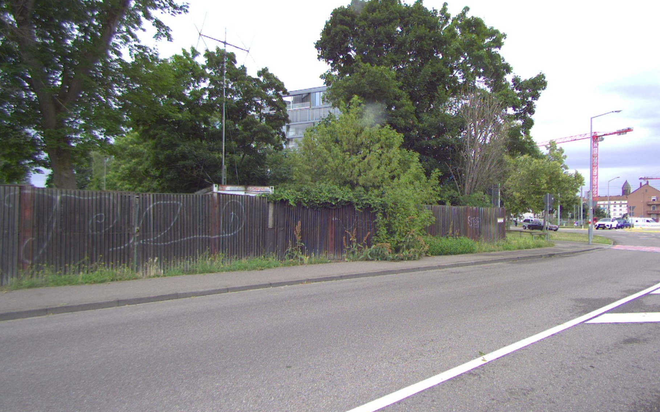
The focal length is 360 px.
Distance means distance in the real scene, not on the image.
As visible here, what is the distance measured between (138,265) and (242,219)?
289cm

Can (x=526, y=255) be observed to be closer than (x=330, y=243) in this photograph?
No

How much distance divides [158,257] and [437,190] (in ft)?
40.1

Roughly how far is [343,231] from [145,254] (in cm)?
631

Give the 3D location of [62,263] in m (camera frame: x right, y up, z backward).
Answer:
(-5.92, -1.23, -7.99)

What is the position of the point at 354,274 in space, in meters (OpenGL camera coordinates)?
(0.67, -1.77, -9.57)

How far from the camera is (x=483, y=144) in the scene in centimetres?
1898

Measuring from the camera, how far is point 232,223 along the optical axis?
1028 centimetres

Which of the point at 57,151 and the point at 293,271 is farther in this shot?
the point at 57,151

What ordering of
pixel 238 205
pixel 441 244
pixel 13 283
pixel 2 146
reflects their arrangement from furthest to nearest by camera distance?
pixel 2 146 → pixel 441 244 → pixel 238 205 → pixel 13 283

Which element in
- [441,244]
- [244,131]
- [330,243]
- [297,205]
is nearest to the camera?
[297,205]

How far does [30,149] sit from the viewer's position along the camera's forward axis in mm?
17504

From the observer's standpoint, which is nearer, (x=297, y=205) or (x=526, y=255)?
(x=297, y=205)

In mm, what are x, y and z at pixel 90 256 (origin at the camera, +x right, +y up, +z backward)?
(-5497, -1120, -8265)

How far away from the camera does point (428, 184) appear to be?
65.0 feet

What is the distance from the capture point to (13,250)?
24.7 ft

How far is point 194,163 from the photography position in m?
27.4

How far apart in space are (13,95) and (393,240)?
49.6ft

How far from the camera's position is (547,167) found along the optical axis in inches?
1343

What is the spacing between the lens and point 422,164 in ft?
63.4

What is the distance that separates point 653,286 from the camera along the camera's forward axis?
778 centimetres

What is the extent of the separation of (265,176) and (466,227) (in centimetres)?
2046

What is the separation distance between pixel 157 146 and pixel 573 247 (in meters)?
27.5
